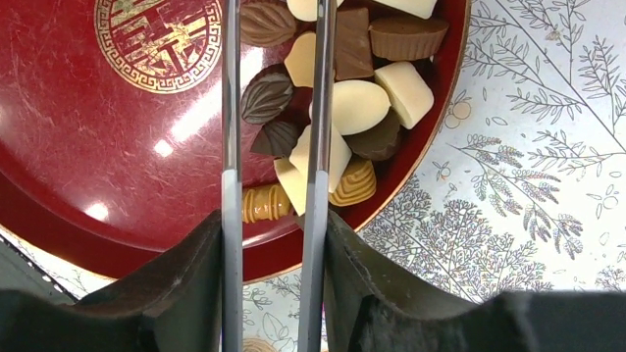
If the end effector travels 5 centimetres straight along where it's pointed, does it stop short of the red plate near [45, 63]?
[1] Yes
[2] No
[1] Yes
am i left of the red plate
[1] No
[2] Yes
[1] No
